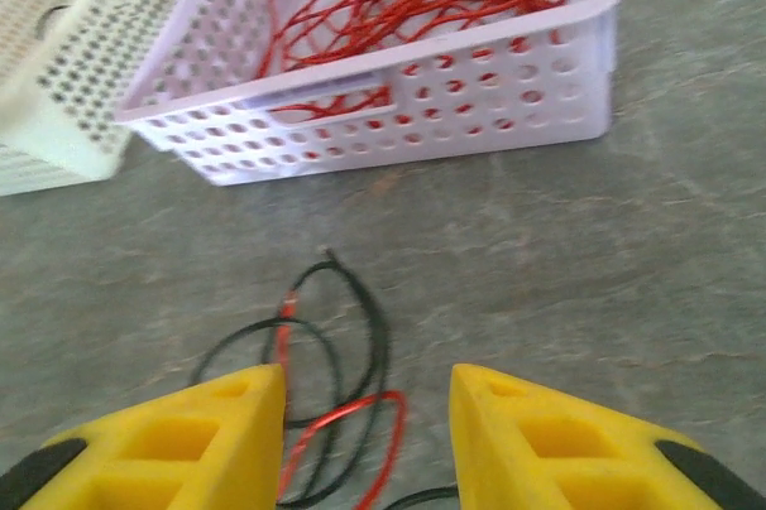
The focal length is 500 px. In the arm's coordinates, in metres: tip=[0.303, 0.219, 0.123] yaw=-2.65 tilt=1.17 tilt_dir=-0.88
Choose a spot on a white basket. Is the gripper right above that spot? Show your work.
White basket: pixel (56, 29)
Where the gripper would land: (499, 480)
Error right in the image ≈ -0.222 m
Error up in the image ≈ 0.261 m
Image right, in the arm's axes = (cos(yaw), sin(yaw)) = (cos(-2.65), sin(-2.65)) = (-0.882, -0.472)
Image up, in the arm's axes = (-sin(yaw), cos(yaw)) = (0.472, -0.882)
Move = error right · image right + error up · image up = -0.222 · (-0.882, -0.472) + 0.261 · (0.472, -0.882) = (0.319, -0.125) m
New position = tip + move = (0.303, 0.219) + (0.319, -0.125) = (0.622, 0.094) m
Distance to move = √(0.319² + (-0.125)²) = 0.343 m
Lined up (within 0.02 m)? 0.343 ≥ 0.02, so no
